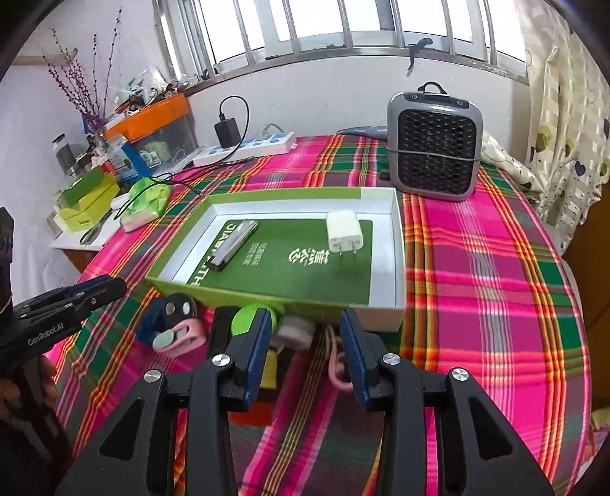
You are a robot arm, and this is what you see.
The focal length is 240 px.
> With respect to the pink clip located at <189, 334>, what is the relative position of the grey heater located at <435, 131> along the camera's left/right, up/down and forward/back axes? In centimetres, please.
23.5 centimetres to the right, 19.8 centimetres up, 3.2 centimetres forward
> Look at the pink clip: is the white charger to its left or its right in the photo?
Right
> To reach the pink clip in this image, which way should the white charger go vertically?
Down
